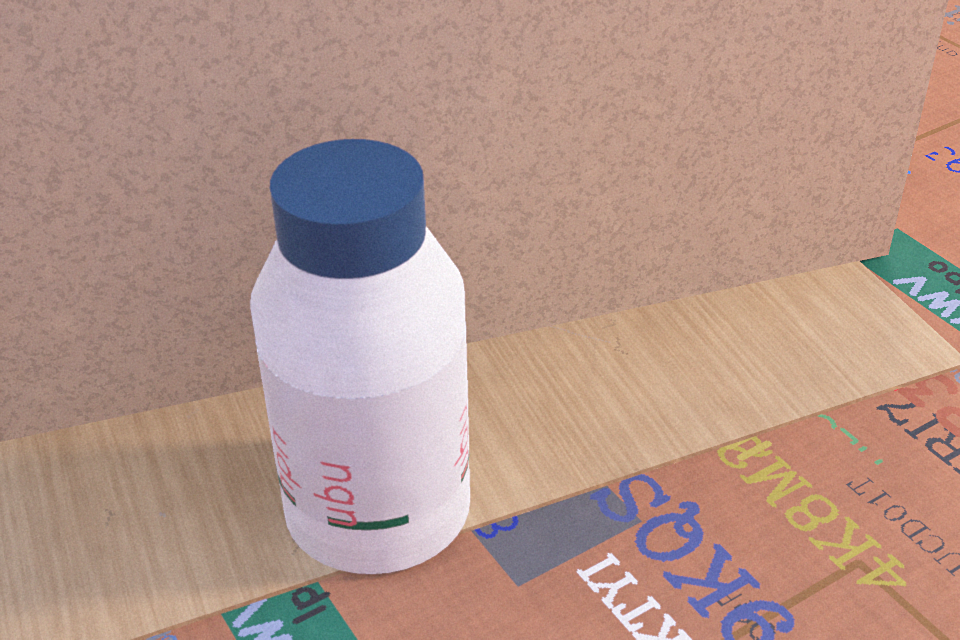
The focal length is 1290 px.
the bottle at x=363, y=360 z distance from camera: 25.2 centimetres
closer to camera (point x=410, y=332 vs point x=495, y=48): point x=410, y=332
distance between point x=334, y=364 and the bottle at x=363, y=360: 0.6 centimetres
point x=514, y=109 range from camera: 31.2 centimetres
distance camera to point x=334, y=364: 25.3 centimetres
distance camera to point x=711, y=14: 31.2 centimetres
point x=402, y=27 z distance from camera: 29.0 centimetres
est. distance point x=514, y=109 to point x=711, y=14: 5.3 centimetres
